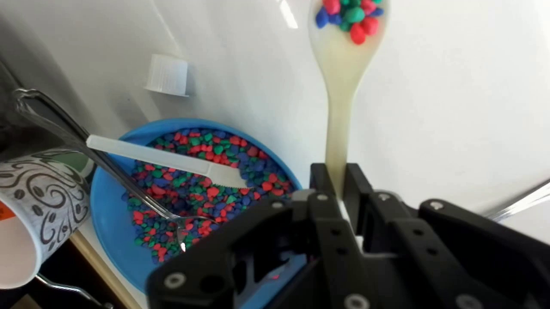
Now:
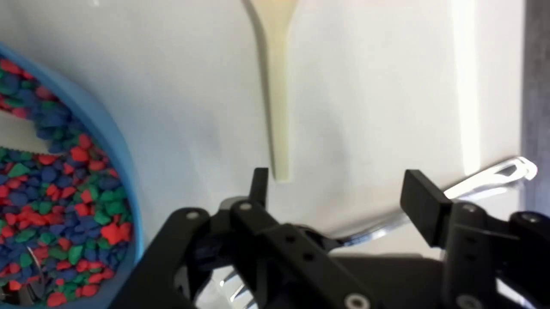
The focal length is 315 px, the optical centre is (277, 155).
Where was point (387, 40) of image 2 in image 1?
[468, 80]
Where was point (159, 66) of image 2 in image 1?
[302, 122]
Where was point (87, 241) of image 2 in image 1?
hidden
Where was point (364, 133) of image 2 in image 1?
[458, 148]
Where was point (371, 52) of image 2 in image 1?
[456, 90]
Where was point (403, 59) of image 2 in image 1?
[483, 91]
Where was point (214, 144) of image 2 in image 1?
hidden
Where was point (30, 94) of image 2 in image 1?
[244, 154]
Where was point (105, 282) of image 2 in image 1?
hidden
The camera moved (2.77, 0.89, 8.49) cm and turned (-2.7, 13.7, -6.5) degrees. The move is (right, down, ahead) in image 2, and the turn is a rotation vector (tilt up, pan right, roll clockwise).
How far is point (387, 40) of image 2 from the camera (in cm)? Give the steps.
Match in image 1: (468, 80)
Lens distortion: small
With the camera's turn undone = (468, 80) rotated by (2.7, -13.7, 6.5) degrees = (385, 89)
Disparity in y = 89 − 40 = 49 px
Pixels from centre = 89 − 155 = -66 px
Depth = (focal length × move down − pixels from centre × move ahead) / disparity = (315 × 0.89 − (-66) × 8.49) / 49 = (280.35 − (-560.34)) / 49 = 840.69 / 49 = 17.2 cm
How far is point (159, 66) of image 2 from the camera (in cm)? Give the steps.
Match in image 1: (302, 122)
Lens distortion: small
With the camera's turn undone = (302, 122) rotated by (2.7, -13.7, 6.5) degrees = (231, 105)
Disparity in x = 231 − 159 = 72 px
Pixels from centre = 231 − 277 = -46 px
Depth = (focal length × move right − pixels from centre × move ahead) / disparity = (315 × 2.77 − (-46) × 8.49) / 72 = (872.55 − (-390.54)) / 72 = 1263.09 / 72 = 17.5 cm
